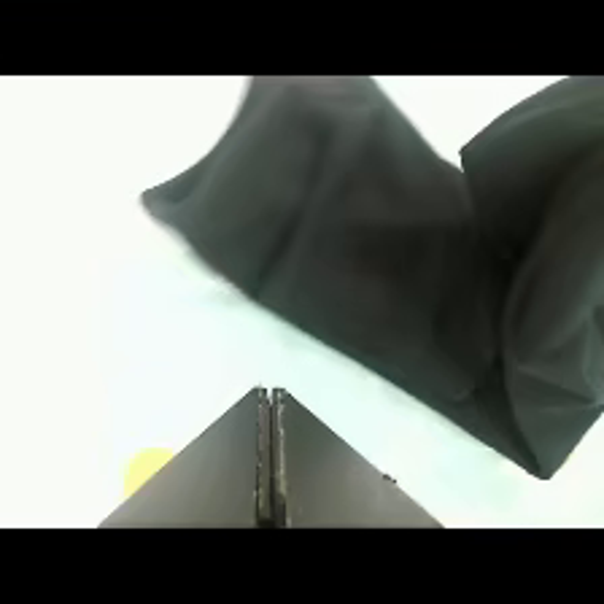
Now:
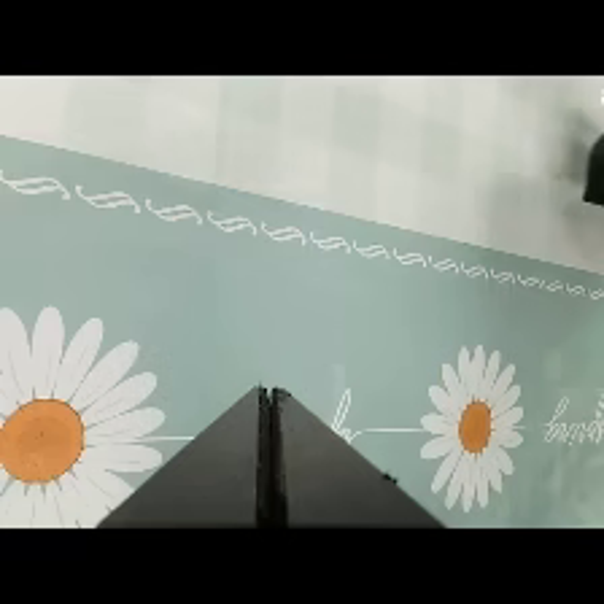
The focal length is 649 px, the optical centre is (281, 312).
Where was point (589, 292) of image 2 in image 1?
out of view
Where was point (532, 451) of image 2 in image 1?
out of view
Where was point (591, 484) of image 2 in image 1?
out of view
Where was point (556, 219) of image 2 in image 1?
out of view
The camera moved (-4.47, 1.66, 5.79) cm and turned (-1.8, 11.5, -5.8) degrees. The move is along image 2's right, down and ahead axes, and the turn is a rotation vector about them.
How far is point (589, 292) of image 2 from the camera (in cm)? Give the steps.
Same point in image 1: out of view, so can't triangulate
Depth: about 54.7 cm
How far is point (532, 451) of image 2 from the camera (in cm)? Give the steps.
Same point in image 1: out of view, so can't triangulate
Depth: about 50.1 cm
